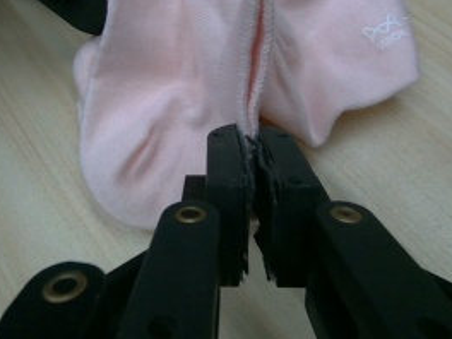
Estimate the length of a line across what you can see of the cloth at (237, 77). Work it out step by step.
Physical size ≈ 11.5 cm
Opposite edges: (76, 77), (416, 77)
Apparent size = 416 − 76 = 340 px
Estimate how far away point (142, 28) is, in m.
0.110
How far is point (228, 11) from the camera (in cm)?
9.6
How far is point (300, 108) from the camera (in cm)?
10.2
